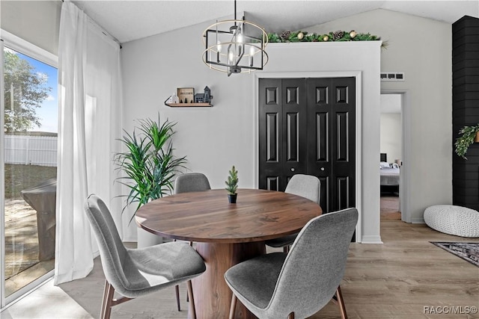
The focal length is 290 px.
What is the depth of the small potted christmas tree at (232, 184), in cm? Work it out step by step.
Endpoints: (233, 165), (230, 203)
Actual size ~ 27.0 cm
Apparent size = sqrt((233 - 230)**2 + (203 - 165)**2) = 38 px
Depth = focal length * actual size / apparent size = 290 * 27.0 / 38 = 206.1 cm
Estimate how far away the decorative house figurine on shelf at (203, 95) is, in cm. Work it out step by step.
Endpoints: (194, 96), (212, 96)
Actual size ~ 23.6 cm
Apparent size = 212 - 194 = 18 px
Depth = focal length * actual size / apparent size = 290 * 23.6 / 18 = 380.2 cm
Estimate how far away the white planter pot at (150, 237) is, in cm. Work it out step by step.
Endpoints: (137, 238), (162, 238)
Actual size ~ 29.4 cm
Apparent size = 162 - 137 = 25 px
Depth = focal length * actual size / apparent size = 290 * 29.4 / 25 = 341.0 cm
